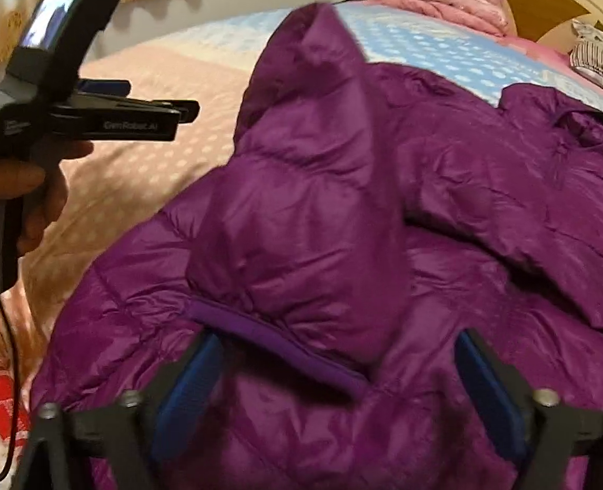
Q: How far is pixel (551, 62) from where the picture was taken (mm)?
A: 802 mm.
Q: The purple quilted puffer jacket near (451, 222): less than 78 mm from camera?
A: No.
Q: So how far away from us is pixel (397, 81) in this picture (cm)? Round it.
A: 30 cm.
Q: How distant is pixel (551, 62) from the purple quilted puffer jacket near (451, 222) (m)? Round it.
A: 1.22 m.
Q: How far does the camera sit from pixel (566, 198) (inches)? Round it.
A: 9 in.
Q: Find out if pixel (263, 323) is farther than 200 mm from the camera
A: No.
